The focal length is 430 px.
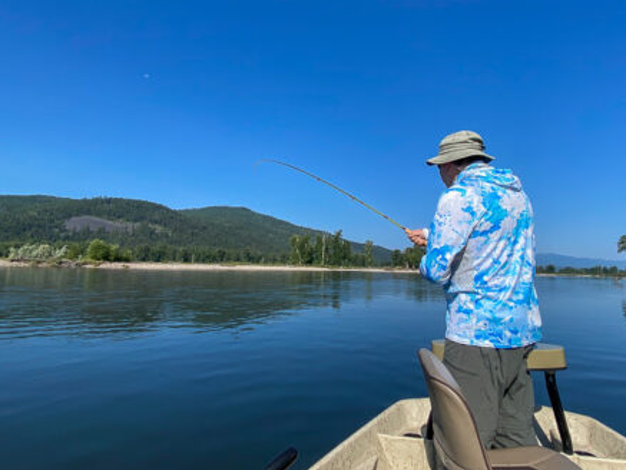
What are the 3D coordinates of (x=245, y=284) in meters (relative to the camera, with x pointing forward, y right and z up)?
(48.72, -7.34, -5.47)

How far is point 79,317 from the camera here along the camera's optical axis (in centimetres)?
1992

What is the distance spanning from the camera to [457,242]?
9.49 feet

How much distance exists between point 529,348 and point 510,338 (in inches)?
8.7

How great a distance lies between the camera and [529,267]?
303 centimetres

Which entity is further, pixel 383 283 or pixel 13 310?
pixel 383 283

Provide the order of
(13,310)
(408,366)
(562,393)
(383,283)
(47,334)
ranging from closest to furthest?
(562,393), (408,366), (47,334), (13,310), (383,283)

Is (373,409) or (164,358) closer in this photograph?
(373,409)

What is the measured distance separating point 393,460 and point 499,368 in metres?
2.36

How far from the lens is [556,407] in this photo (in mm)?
4640

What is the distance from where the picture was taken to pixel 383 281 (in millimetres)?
67627

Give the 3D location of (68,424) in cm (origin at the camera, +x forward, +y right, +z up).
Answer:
(738, -395, -307)

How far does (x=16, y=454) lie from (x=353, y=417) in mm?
5077

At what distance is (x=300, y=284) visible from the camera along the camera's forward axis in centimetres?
5234

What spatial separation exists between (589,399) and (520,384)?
7.88m

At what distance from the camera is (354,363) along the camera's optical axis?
12098mm

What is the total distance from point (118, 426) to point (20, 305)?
20.5 metres

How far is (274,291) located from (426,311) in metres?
16.7

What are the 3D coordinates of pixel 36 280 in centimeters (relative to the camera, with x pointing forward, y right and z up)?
(4765, -2914, -470)

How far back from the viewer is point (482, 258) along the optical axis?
9.72 feet

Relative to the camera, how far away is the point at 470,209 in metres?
2.90

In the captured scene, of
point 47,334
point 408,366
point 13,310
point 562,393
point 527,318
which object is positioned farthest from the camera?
point 13,310
